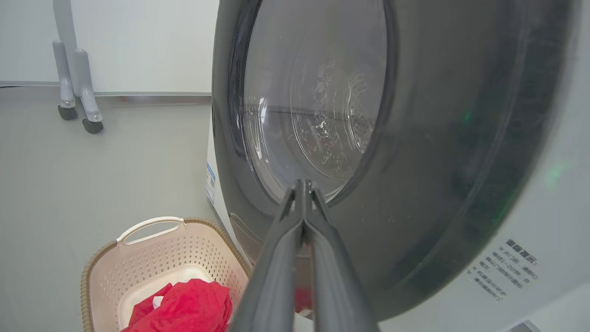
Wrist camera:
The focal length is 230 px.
The spot at pixel (130, 232) has a depth from the camera of 38.6 centimetres.
From the lens, the spot at pixel (190, 240) is about 45.6 centimetres away.
The z-distance from the camera to the spot at pixel (210, 268) is 44.3 centimetres.
The spot at pixel (210, 296) has a depth from the camera of 35.1 centimetres.
Looking through the camera, the spot at pixel (89, 196) is about 56.4 centimetres away.
The actual distance between the spot at pixel (89, 196) and the spot at pixel (210, 268) is close to 39.7 centimetres.
